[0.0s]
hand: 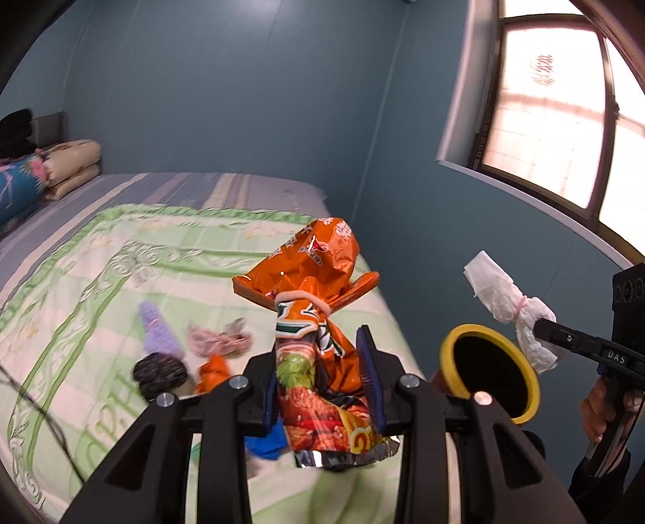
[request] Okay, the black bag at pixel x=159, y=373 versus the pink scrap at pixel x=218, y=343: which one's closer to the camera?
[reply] black bag
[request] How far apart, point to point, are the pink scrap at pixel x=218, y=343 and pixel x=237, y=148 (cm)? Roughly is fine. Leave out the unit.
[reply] 152
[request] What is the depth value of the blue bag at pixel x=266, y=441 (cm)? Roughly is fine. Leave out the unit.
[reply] 23
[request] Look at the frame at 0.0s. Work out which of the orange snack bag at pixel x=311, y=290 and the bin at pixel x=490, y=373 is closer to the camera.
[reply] orange snack bag
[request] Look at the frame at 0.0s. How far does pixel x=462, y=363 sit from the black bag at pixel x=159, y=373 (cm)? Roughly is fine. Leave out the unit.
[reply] 62
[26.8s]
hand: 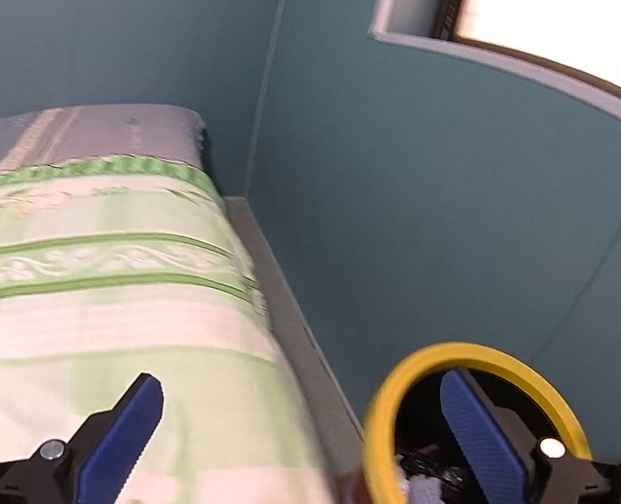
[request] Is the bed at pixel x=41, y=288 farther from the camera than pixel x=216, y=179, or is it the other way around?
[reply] pixel x=216, y=179
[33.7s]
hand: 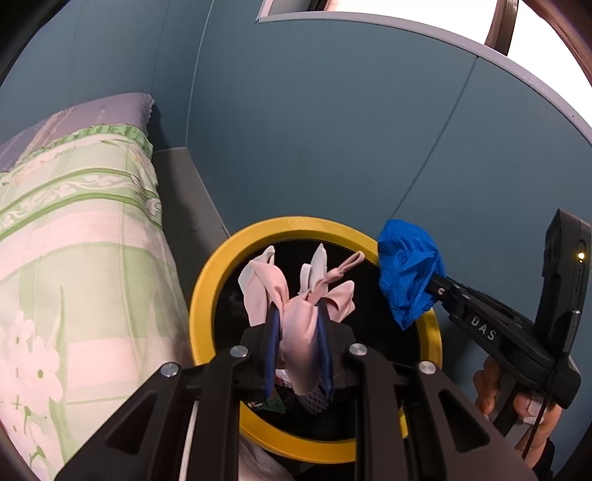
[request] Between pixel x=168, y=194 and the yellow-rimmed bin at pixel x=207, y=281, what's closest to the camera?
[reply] yellow-rimmed bin at pixel x=207, y=281
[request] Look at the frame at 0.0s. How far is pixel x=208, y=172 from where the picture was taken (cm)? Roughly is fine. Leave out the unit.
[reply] 149
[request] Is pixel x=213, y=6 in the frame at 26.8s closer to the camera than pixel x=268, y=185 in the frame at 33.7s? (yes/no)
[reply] no
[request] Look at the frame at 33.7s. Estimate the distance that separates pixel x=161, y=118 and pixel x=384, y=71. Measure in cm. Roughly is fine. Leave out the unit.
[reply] 146
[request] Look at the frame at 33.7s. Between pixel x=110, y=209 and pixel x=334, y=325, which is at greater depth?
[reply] pixel x=110, y=209
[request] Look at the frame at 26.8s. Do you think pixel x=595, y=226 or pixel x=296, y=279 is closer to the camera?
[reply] pixel x=595, y=226
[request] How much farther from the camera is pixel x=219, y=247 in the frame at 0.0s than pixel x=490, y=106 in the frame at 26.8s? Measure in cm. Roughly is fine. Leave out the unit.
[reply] 14
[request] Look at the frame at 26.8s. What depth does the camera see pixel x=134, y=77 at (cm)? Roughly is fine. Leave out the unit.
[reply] 123
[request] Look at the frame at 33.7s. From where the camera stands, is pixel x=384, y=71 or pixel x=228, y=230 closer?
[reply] pixel x=384, y=71
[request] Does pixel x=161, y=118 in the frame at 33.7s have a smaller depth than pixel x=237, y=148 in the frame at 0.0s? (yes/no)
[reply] yes
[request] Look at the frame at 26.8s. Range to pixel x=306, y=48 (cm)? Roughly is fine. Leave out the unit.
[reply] 107
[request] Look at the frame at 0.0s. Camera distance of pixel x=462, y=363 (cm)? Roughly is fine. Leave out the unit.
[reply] 51
